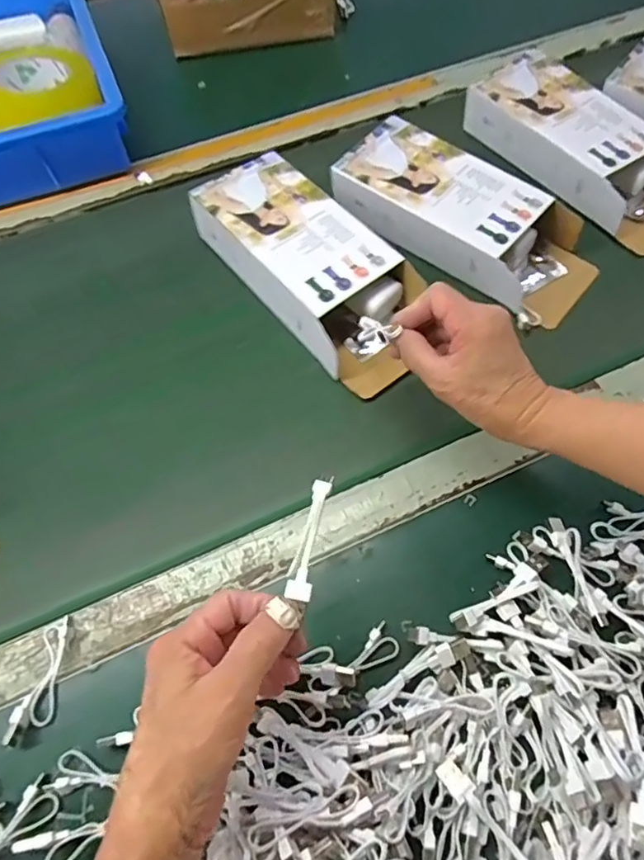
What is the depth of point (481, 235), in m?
0.51
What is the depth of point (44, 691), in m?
0.36
